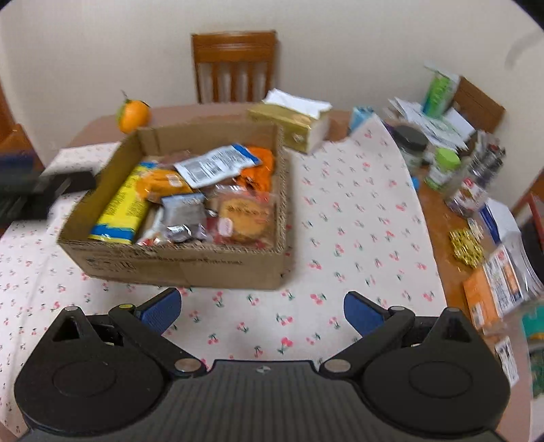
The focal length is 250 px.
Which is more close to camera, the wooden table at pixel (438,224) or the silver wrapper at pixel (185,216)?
silver wrapper
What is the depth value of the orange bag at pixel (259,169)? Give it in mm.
356
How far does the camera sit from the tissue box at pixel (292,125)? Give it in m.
0.407
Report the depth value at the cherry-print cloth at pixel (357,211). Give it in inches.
13.9
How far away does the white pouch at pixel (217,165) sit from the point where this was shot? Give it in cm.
35.1
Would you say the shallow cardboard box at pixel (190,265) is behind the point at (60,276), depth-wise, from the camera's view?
No
